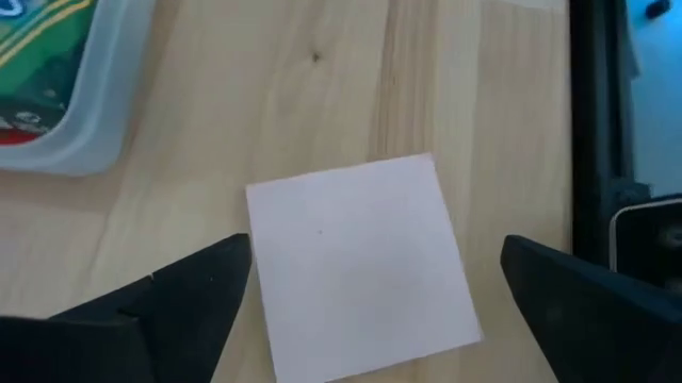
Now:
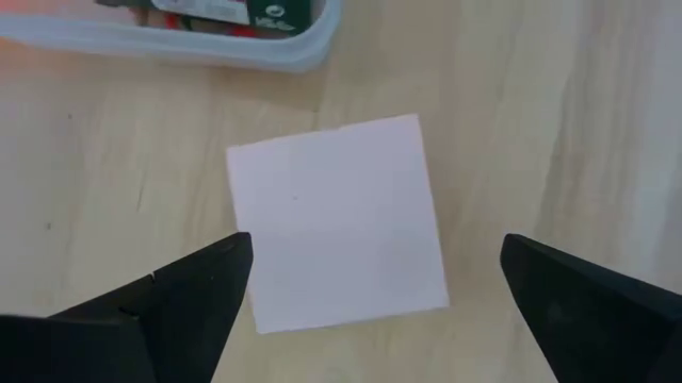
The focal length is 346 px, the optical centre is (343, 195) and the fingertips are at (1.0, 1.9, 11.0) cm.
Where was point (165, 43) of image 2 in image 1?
out of view
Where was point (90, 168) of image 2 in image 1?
out of view
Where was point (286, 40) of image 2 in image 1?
[34, 142]
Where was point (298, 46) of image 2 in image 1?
[50, 148]
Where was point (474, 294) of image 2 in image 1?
out of view
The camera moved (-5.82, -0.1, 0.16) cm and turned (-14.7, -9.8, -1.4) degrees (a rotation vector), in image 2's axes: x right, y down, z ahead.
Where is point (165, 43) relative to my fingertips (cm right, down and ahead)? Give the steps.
Match in image 1: out of view, so can't triangulate
Depth: about 11.0 cm
Right of the camera = (x - centre x) * depth / focal length = (165 - 343) * 11.0 / 346 = -5.7 cm
Down from the camera = (y - centre y) * depth / focal length = (43 - 195) * 11.0 / 346 = -4.8 cm
Offset = (right, down, depth) - fingertips = (-5.7, -4.8, 11.0) - (1.0, 1.9, 11.0) = (-6.7, -6.7, 0.0) cm
Between the fingers? no
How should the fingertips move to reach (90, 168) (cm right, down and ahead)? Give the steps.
Match in image 1: out of view, so can't triangulate
Depth: about 14.5 cm
Right of the camera: about -10.8 cm
Down from the camera: about -1.1 cm
Offset = (right, down, depth) - fingertips = (-10.8, -1.1, 14.5) - (1.0, 1.9, 11.0) = (-11.8, -3.0, 3.5) cm
Between the fingers? no
